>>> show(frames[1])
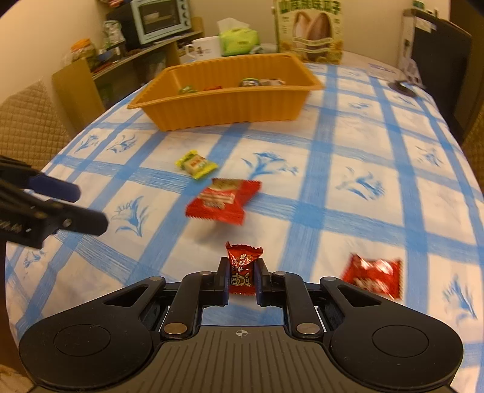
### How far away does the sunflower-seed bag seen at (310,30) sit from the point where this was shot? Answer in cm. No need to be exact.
Roughly 45 centimeters from the viewpoint.

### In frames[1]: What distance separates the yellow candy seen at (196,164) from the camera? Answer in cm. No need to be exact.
Around 25 centimeters.

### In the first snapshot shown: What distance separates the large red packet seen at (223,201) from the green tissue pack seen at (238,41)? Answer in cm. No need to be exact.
My estimate is 70 centimeters.

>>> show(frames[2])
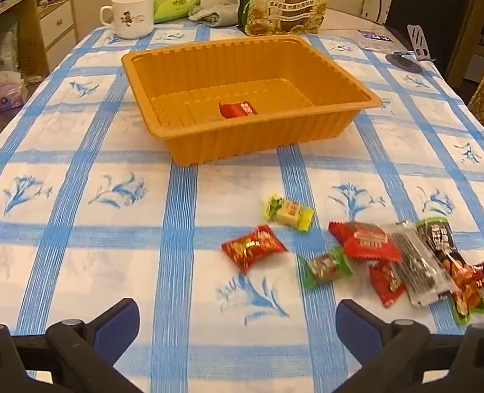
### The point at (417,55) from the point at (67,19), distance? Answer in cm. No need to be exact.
I get 131 centimeters.

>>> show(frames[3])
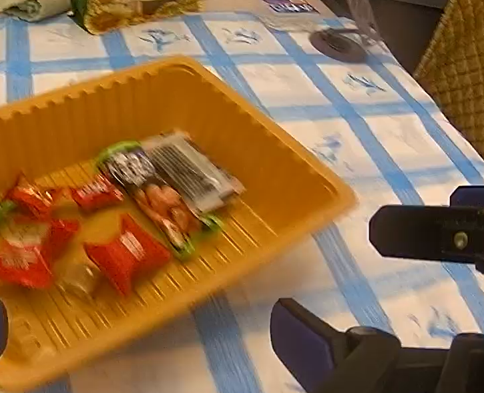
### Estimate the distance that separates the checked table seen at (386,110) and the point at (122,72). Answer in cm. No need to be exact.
Just about 33 centimeters.

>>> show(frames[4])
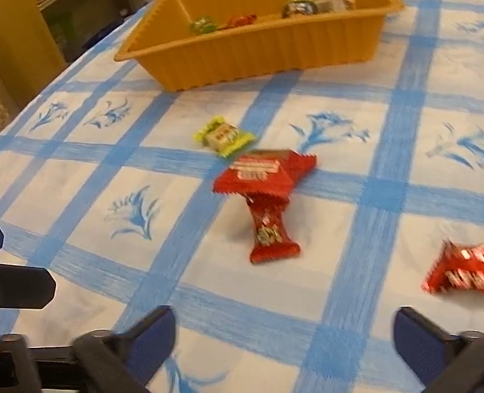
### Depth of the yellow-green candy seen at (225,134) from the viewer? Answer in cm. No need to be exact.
About 33 centimeters.

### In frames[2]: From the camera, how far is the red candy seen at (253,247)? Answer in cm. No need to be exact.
It's roughly 29 centimeters from the lens.

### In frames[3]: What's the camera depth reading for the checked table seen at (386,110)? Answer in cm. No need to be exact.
59 centimeters, roughly.

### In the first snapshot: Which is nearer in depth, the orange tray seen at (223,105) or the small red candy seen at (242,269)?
The small red candy.

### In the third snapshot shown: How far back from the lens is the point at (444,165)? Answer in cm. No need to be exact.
About 54 centimeters from the camera.

